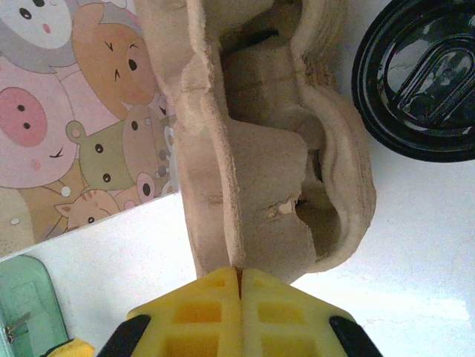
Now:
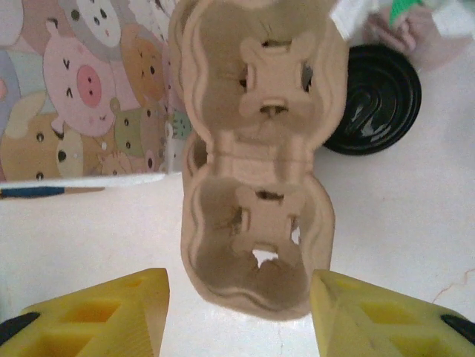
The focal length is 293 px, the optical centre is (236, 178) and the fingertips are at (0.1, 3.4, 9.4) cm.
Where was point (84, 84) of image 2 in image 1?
[13, 116]
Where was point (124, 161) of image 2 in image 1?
[104, 201]
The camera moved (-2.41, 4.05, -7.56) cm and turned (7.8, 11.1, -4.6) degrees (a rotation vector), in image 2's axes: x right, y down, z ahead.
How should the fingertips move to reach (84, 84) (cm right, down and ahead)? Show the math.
Same point in image 1: (13, 116)
Lens distortion: small
Corrected for the turn = (13, 116) rotated by (-7.8, -11.1, 4.6) degrees = (-80, 126)
Parallax in x = -80 - 84 = -164 px
Pixels from centre = -80 - 236 = -316 px
Depth = (focal length * move right - pixels from centre * move ahead) / parallax = (293 * (-2.41) - (-316) * (-7.56)) / (-164) = (-706.13 - 2388.96) / (-164) = -3095.09 / (-164) = 18.9 cm
Right of the camera = (x - centre x) * depth / focal length = (84 - 236) * 18.9 / 293 = -9.8 cm
Down from the camera = (y - centre y) * depth / focal length = (84 - 178) * 18.9 / 293 = -6.1 cm
Offset = (right, down, depth) - fingertips = (-9.8, -6.1, 18.9) - (0.1, 3.4, 9.4) = (-9.9, -9.5, 9.5) cm
Between the fingers? no
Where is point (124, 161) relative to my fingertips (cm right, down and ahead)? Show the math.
Same point in image 1: (104, 201)
Lens distortion: small
Corrected for the turn = (104, 201) rotated by (-7.8, -11.1, 4.6) degrees = (21, 232)
Parallax in x = 21 - 124 = -103 px
Pixels from centre = 21 - 236 = -215 px
Depth = (focal length * move right - pixels from centre * move ahead) / parallax = (293 * (-2.41) - (-215) * (-7.56)) / (-103) = (-706.13 - 1625.4) / (-103) = -2331.53 / (-103) = 22.6 cm
Right of the camera = (x - centre x) * depth / focal length = (124 - 236) * 22.6 / 293 = -8.6 cm
Down from the camera = (y - centre y) * depth / focal length = (161 - 178) * 22.6 / 293 = -1.3 cm
Offset = (right, down, depth) - fingertips = (-8.6, -1.3, 22.6) - (0.1, 3.4, 9.4) = (-8.7, -4.7, 13.2) cm
Between the fingers? no
